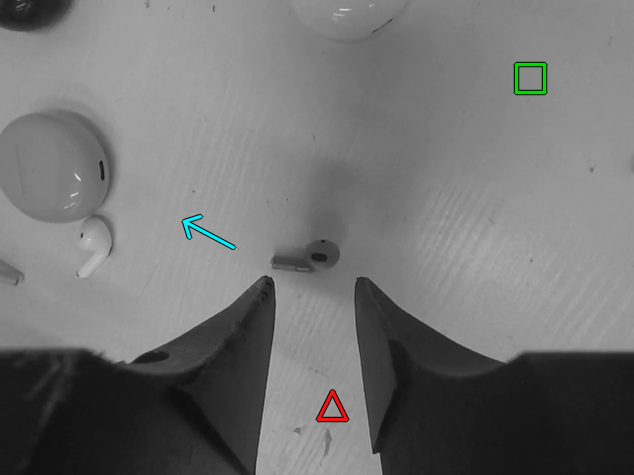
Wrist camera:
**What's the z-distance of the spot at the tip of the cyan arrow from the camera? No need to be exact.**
Somewhere near 182 millimetres.

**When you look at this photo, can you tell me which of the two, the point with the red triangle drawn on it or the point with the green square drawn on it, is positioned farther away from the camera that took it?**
The point with the red triangle drawn on it.

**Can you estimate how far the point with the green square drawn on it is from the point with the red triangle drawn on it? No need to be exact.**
Straight line: 169 millimetres.

